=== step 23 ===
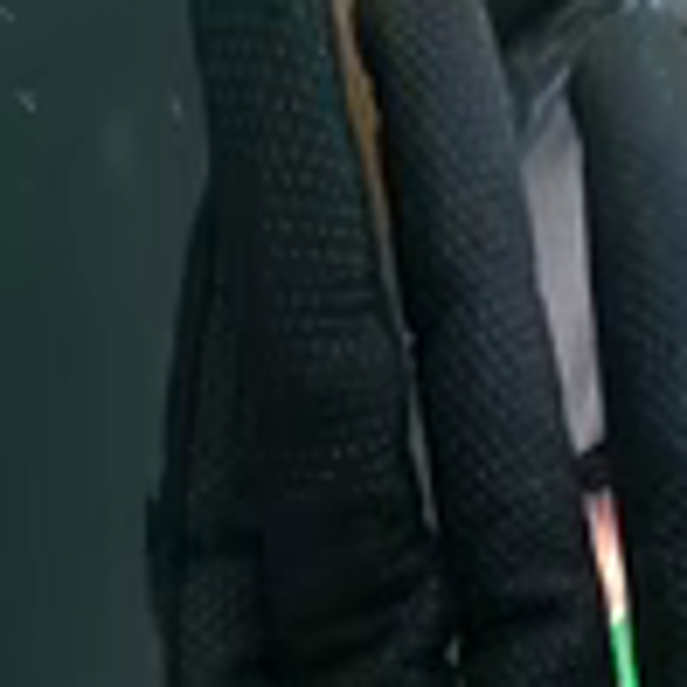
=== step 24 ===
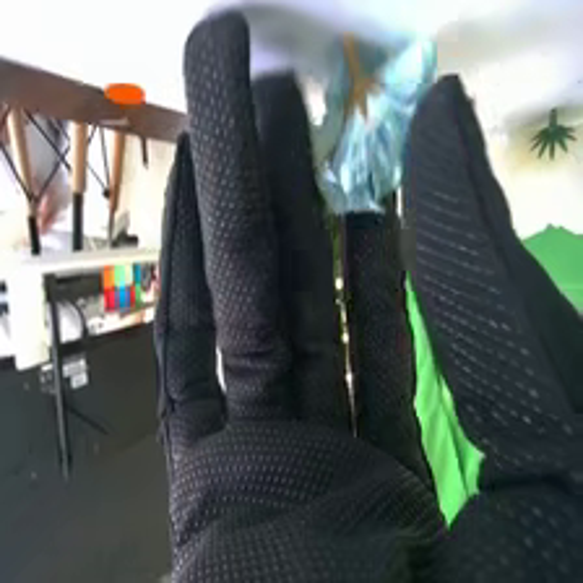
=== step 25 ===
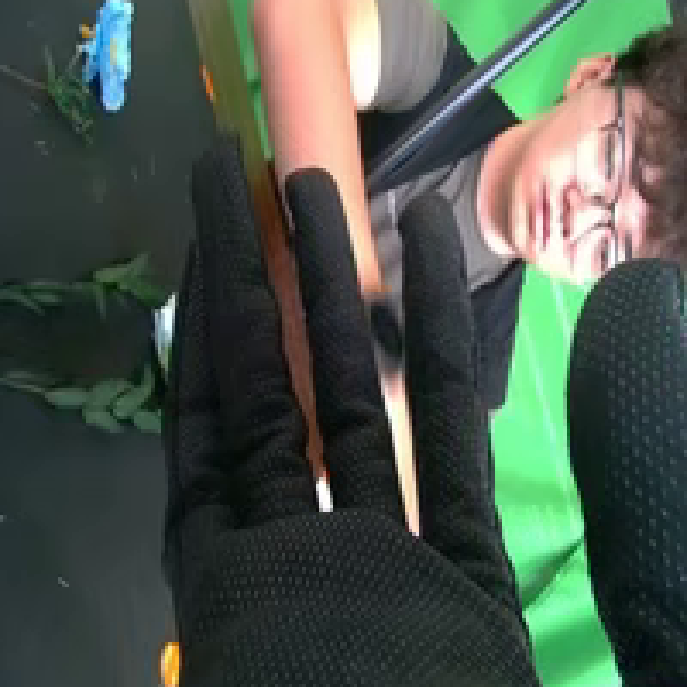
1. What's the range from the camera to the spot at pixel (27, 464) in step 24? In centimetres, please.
about 55.6 centimetres
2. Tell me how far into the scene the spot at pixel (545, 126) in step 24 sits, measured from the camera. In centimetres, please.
about 18.8 centimetres
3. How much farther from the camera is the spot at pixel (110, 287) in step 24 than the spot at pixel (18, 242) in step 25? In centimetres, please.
41.5 centimetres
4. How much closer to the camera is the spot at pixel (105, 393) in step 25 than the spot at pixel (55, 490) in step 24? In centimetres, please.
38.2 centimetres
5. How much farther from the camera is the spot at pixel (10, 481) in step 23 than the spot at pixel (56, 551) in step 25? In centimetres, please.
4.5 centimetres
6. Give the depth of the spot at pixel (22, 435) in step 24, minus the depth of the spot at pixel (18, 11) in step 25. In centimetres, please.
35.2 centimetres
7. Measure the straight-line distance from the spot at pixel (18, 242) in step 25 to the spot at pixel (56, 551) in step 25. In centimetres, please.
about 8.3 centimetres
